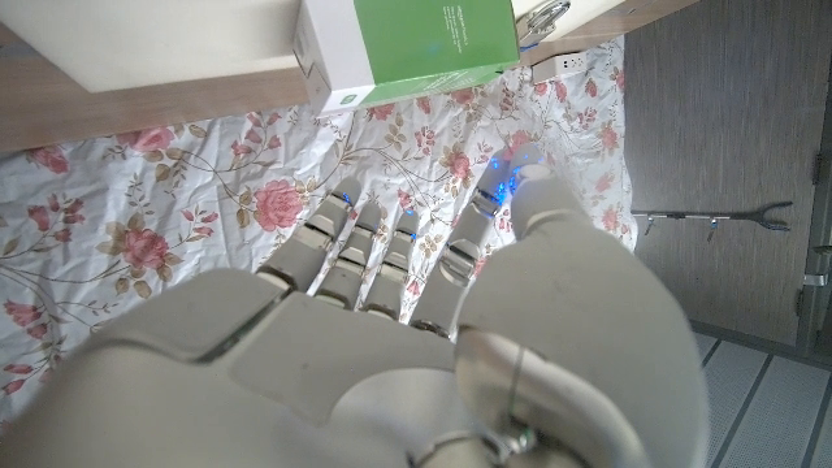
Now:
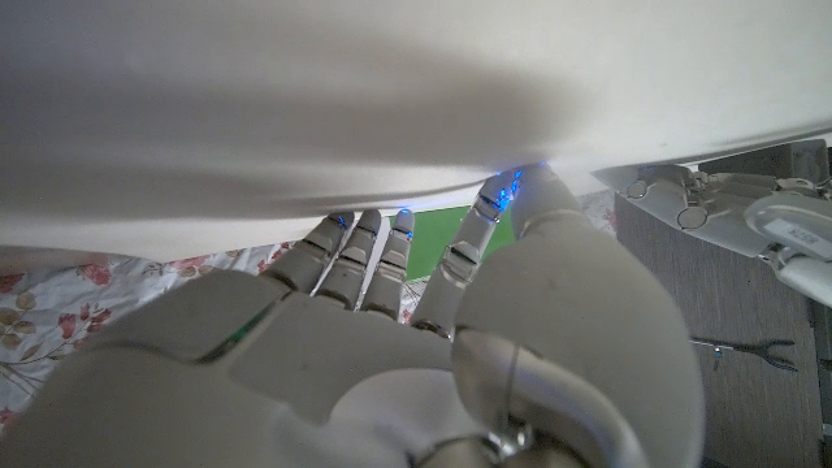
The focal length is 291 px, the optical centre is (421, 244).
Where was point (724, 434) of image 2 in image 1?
[709, 296]
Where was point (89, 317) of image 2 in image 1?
[60, 208]
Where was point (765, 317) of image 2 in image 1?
[767, 182]
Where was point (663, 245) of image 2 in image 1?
[671, 118]
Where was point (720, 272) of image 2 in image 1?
[729, 140]
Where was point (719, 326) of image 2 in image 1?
[719, 197]
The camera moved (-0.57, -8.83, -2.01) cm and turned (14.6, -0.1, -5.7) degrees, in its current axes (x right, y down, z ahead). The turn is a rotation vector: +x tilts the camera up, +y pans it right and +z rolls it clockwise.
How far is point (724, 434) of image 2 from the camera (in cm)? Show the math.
Match in image 1: (709, 296)
Lens distortion: small, but non-square pixels can throw off triangulation
Depth ~ 171.7 cm
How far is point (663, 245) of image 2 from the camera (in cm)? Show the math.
Match in image 1: (671, 118)
Lens distortion: small, but non-square pixels can throw off triangulation
Depth ~ 184.9 cm
